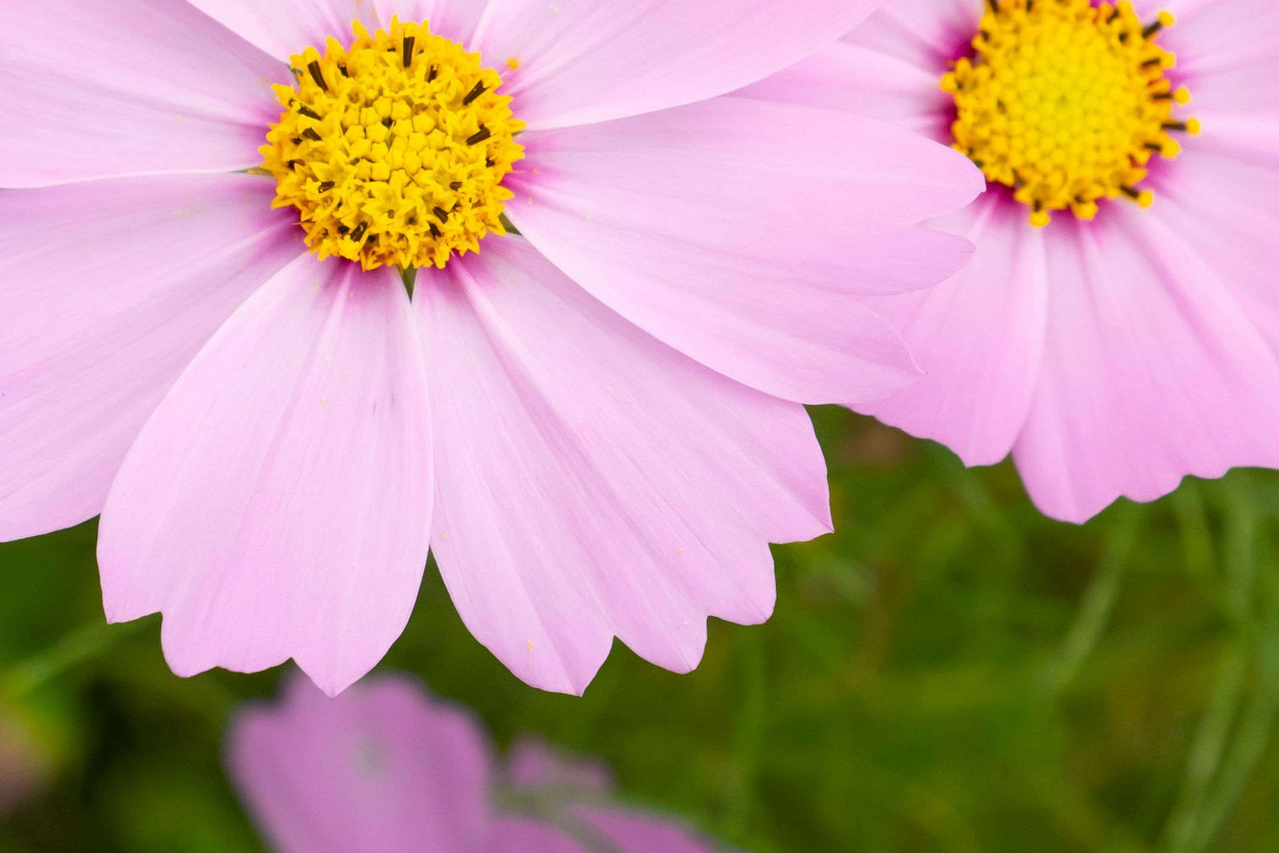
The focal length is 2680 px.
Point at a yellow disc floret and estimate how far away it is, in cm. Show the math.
Position in the image: (394, 146)
Edges: (278, 118), (505, 177)
Size in pixels = √((505 - 278)² + (177 - 118)²) = 235 px
Actual size ≈ 1.5 cm
Distance = focal length · actual size / size in pixels = 2680 · 1.5 / 235 = 17.1 cm
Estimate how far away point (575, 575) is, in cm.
17.5
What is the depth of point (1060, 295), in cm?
18.4
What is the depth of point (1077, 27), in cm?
18.4
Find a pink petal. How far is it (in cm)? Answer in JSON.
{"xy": [23, 43], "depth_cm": 17.2}
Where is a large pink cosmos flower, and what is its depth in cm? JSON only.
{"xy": [391, 152], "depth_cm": 17.6}
